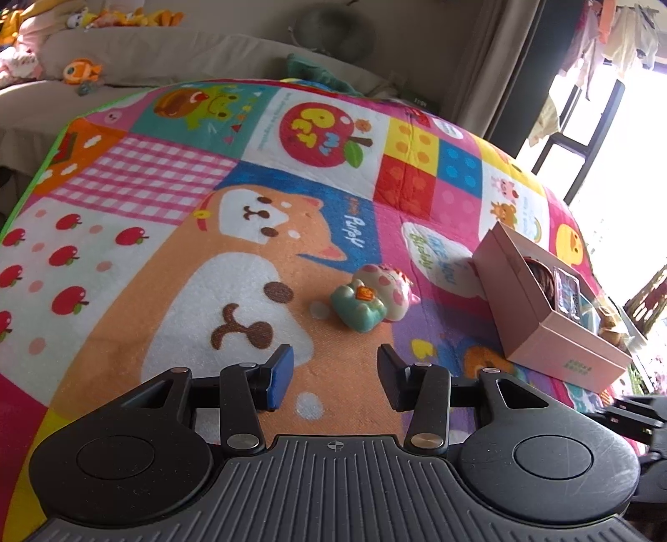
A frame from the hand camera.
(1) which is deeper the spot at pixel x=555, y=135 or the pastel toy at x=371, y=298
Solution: It's the spot at pixel x=555, y=135.
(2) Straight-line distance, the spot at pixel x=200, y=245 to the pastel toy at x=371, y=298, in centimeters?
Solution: 14.4cm or so.
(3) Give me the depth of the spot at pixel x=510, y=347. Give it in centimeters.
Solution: It's 26.2cm away.
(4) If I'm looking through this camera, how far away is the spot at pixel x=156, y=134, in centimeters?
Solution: The depth is 37.5cm.
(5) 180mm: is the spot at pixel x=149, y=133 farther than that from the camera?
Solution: Yes
